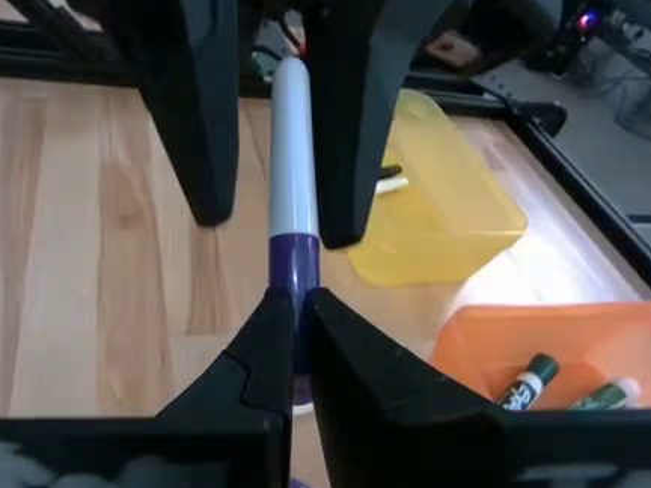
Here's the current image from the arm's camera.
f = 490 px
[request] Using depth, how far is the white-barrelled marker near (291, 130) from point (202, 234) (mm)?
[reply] 254
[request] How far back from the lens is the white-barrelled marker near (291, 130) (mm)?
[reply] 125
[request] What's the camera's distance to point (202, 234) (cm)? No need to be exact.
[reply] 36
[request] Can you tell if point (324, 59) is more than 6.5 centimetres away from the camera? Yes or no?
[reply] yes
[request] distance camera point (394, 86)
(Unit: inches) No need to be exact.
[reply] 5
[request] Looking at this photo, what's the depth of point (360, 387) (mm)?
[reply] 71
